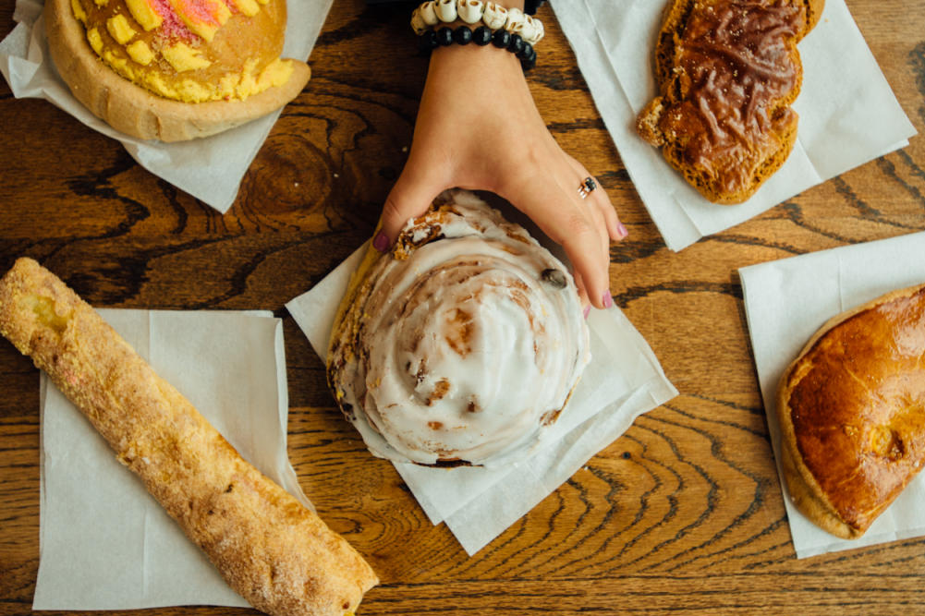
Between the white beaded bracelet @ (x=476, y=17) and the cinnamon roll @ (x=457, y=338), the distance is 6.2 in.
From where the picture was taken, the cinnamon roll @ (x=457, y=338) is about 14.7 in away.
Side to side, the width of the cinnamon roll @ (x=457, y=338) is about 5.0 in.
